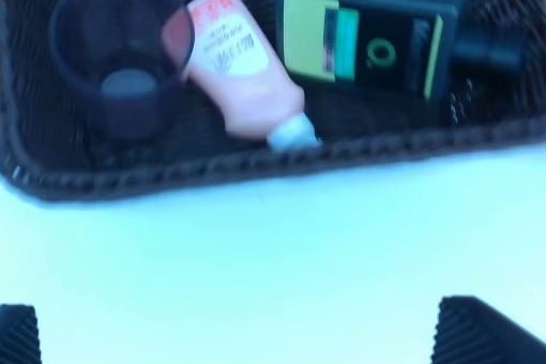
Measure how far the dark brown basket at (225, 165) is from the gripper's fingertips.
I'd put it at 18.6 centimeters.
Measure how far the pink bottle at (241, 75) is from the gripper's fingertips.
I'd put it at 25.8 centimeters.
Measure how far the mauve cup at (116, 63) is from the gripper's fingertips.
I'd put it at 30.4 centimeters.
